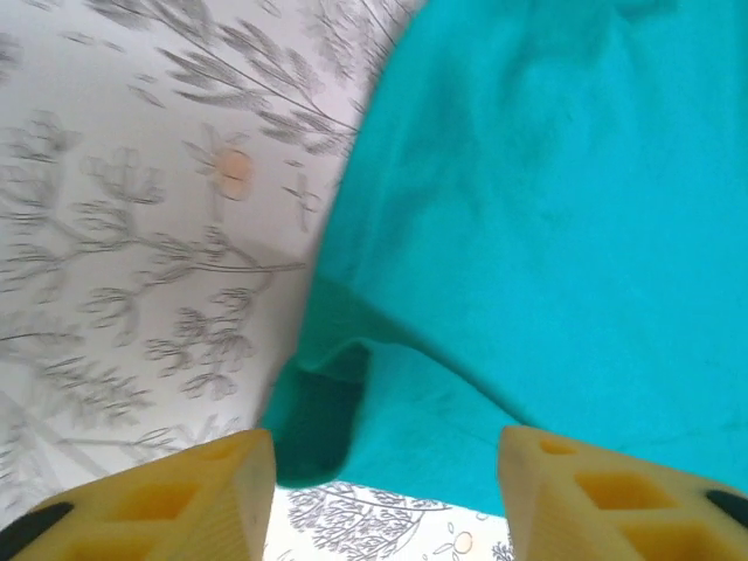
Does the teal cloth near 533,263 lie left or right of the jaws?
right
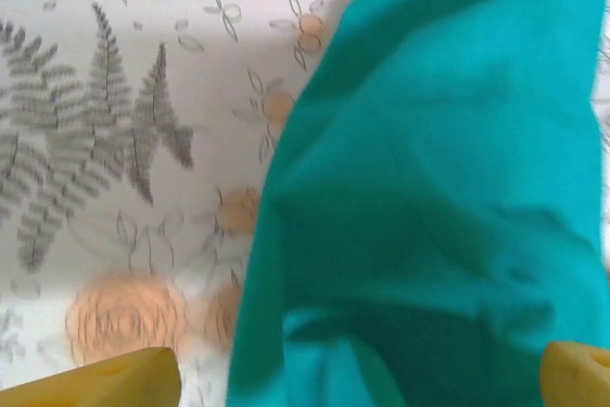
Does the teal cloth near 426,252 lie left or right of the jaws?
right
